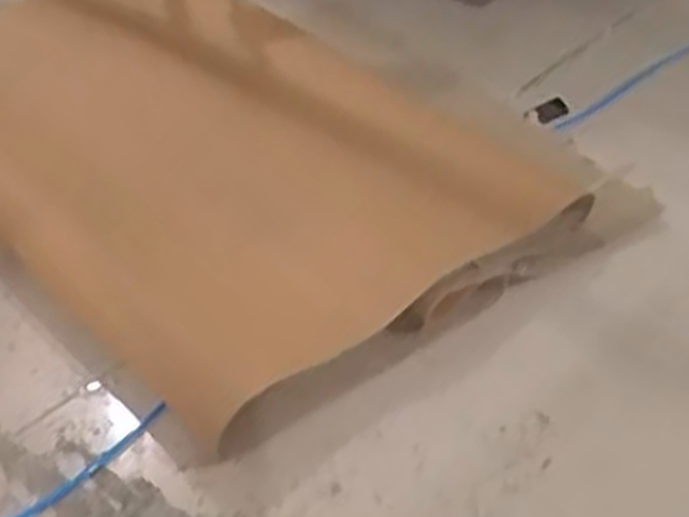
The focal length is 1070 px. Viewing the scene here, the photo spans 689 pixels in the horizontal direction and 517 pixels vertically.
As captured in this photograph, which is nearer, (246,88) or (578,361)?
(578,361)

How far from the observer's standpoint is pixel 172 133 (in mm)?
1834

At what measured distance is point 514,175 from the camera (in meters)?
1.88

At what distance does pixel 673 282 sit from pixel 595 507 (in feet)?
1.49

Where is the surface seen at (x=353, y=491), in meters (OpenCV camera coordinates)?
(0.011, 0.308, 1.417)

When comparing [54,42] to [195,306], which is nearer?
[195,306]

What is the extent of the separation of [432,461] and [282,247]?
44.6 cm

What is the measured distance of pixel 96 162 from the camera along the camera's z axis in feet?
5.80

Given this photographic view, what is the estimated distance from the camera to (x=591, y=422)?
154.7 centimetres

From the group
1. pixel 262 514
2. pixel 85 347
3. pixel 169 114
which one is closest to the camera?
pixel 262 514

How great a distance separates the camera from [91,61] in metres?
1.97

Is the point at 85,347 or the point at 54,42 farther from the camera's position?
the point at 54,42

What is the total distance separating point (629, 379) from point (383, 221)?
472mm

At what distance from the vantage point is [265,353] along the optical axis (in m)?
1.58

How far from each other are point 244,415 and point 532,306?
492 mm

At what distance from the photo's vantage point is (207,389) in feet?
4.96

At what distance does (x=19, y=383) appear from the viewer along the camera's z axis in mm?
1464

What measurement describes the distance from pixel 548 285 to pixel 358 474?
1.585 ft

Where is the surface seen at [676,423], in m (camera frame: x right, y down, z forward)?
(0.473, 0.236, 1.550)

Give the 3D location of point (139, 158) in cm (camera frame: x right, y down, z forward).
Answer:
(-34.5, -16.9, 178.6)

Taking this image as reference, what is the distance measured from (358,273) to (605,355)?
40.0 centimetres

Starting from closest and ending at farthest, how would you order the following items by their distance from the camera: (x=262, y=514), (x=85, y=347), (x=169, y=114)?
(x=262, y=514) < (x=85, y=347) < (x=169, y=114)

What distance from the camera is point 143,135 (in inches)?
71.57
